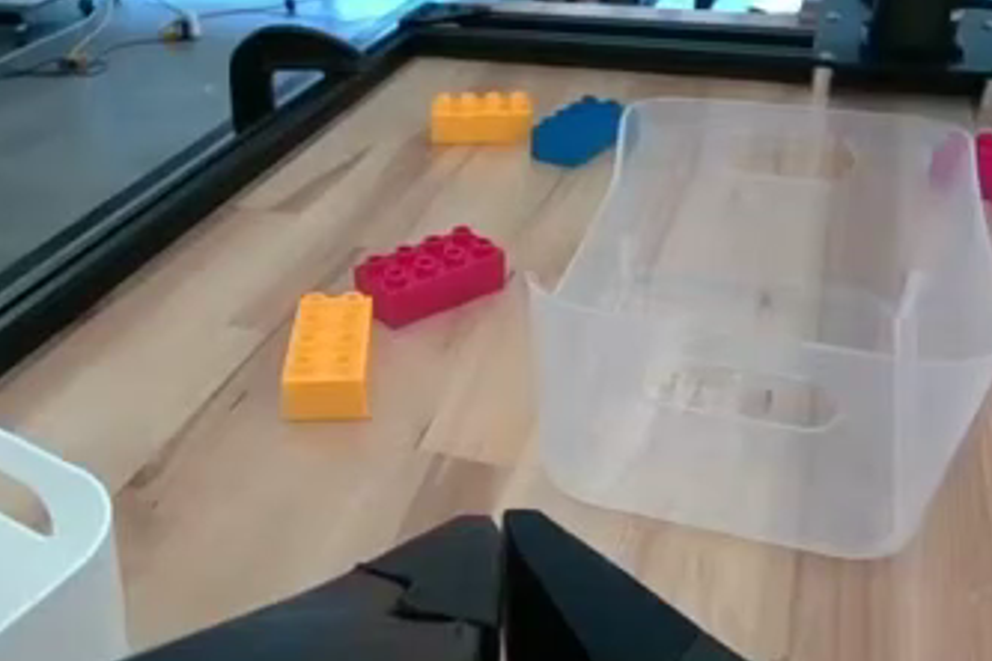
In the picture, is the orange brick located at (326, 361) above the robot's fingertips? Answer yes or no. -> Yes.
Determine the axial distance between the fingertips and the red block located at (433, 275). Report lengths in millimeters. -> The red block located at (433, 275) is 334 mm ahead.
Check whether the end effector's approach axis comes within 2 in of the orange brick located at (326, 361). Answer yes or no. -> no
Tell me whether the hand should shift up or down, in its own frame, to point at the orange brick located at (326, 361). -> In the end effector's frame, pointing straight at the orange brick located at (326, 361) requires the gripper to move down.
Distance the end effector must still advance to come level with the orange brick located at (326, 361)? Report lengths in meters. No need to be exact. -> Around 0.26 m forward.
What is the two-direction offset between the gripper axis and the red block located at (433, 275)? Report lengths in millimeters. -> Aligning the claw with the red block located at (433, 275) in the end effector's frame takes 1 mm right and 47 mm down.
